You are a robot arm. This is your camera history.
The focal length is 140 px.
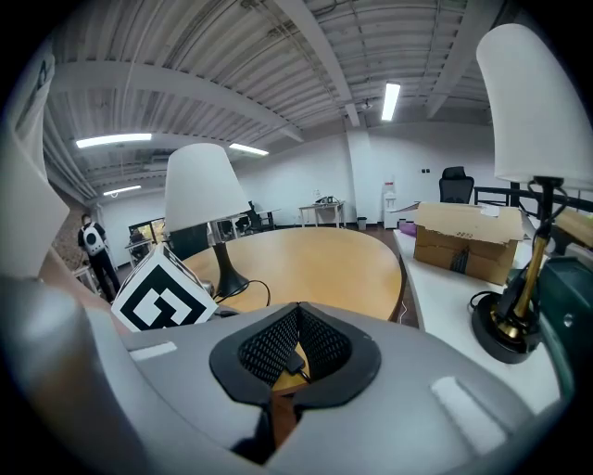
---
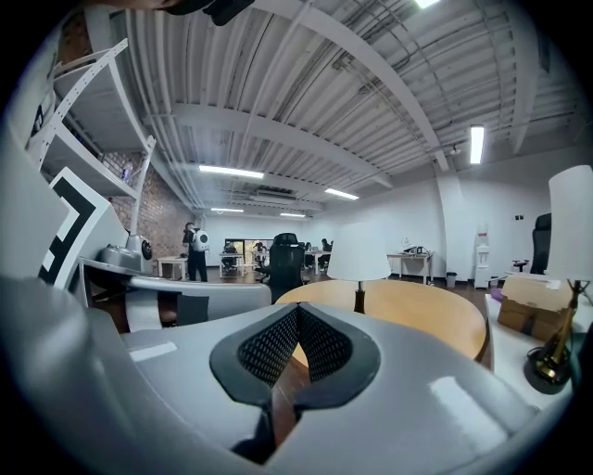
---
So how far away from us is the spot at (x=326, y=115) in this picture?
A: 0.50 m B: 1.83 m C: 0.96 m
B
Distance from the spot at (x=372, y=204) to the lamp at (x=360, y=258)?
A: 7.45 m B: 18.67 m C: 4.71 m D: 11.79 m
C
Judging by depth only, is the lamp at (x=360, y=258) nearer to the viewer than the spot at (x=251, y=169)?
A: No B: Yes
B
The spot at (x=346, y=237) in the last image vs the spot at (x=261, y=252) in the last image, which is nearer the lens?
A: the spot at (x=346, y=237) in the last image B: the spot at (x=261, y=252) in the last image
A
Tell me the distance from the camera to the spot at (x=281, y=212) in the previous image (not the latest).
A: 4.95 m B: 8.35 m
A
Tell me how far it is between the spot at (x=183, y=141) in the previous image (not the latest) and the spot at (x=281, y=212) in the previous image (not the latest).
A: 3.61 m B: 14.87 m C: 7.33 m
A
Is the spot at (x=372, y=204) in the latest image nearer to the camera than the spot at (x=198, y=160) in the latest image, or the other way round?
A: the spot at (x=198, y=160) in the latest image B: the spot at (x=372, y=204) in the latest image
A
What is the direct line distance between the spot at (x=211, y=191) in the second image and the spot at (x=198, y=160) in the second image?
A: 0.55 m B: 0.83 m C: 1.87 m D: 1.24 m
C
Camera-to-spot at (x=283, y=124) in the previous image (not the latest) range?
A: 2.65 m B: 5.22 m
A
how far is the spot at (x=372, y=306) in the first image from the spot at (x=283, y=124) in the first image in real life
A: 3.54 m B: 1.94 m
A
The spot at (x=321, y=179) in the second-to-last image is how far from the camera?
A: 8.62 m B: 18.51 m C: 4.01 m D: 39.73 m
C
